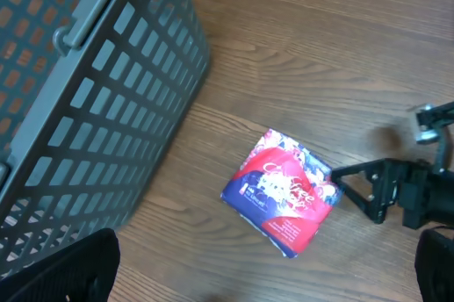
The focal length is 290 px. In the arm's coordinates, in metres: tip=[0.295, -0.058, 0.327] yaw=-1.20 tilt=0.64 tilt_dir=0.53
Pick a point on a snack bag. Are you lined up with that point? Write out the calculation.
Snack bag: at (280, 191)
Spot straight below the gripper: (286, 207)
Gap right in the image ≈ -0.007 m
Gap up in the image ≈ 0.020 m
Image right, in the arm's axes = (cos(yaw), sin(yaw)) = (cos(-1.20), sin(-1.20)) = (0.362, -0.932)
Image up, in the arm's axes = (-sin(yaw), cos(yaw)) = (0.932, 0.362)
Move = gap right * image right + gap up * image up = -0.007 * (0.362, -0.932) + 0.020 * (0.932, 0.362) = (0.016, 0.014) m
New position = tip + move = (0.295, -0.058) + (0.016, 0.014) = (0.311, -0.044) m
Length of the move = sqrt(0.016^2 + 0.014^2) = 0.021 m
Lined up (within 0.02 m)? 0.021 >= 0.02, so no
